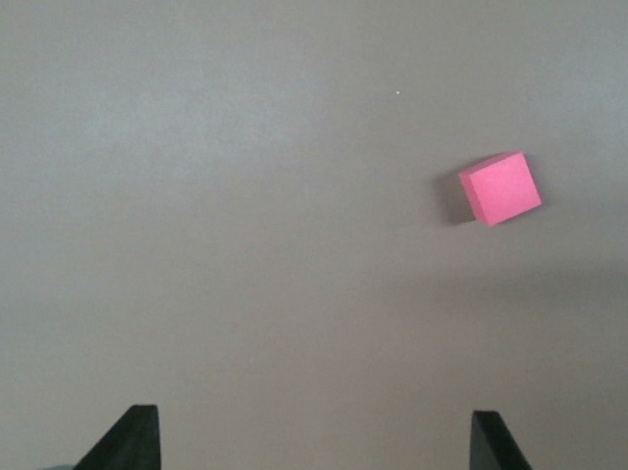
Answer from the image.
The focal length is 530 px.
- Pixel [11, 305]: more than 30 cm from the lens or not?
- Yep
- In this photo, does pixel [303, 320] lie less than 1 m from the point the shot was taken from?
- Yep
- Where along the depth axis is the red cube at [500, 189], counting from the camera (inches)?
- 21.1 in
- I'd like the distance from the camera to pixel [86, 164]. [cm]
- 63.3 cm
